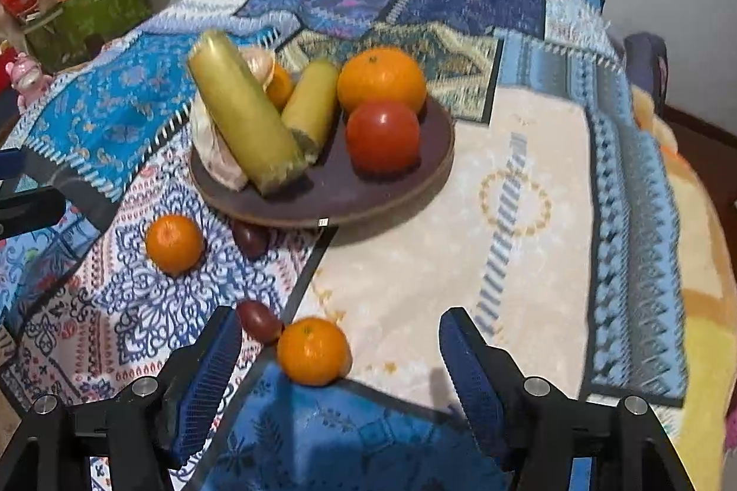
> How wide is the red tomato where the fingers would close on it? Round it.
2 in.
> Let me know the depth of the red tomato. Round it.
8 in.
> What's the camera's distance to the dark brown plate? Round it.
8 in.
